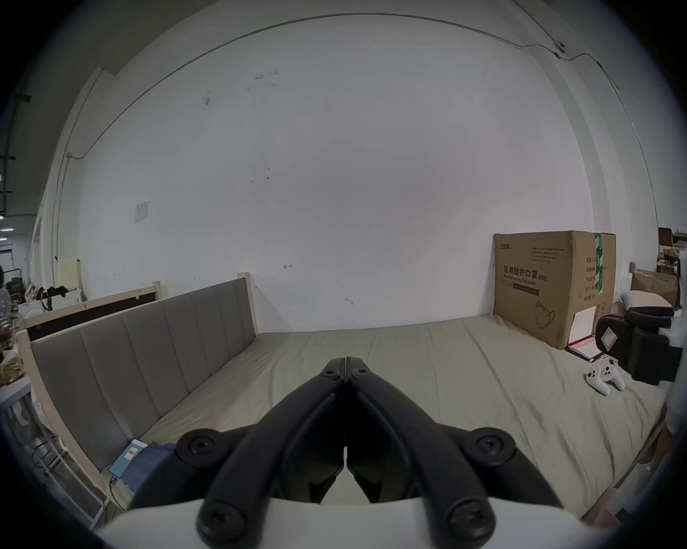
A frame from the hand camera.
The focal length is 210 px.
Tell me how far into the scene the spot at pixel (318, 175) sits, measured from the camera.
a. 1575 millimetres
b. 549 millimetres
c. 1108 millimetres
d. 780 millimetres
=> c
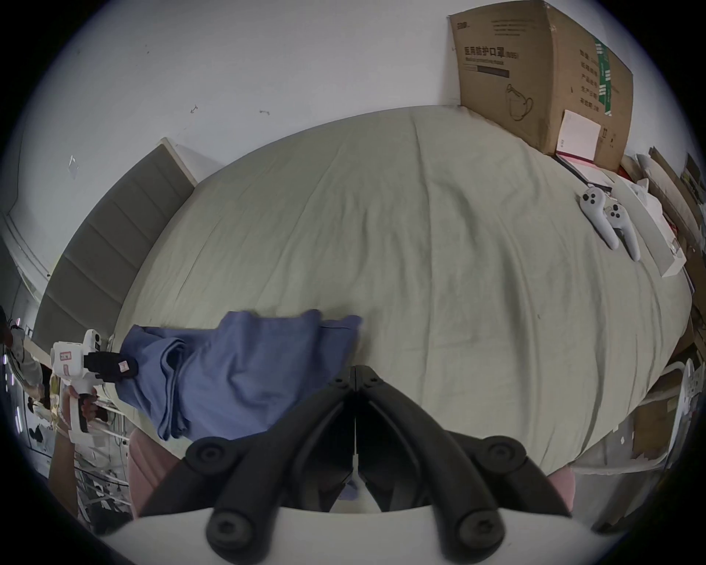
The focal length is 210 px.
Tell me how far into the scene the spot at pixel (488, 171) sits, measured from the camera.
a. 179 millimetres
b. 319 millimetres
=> b
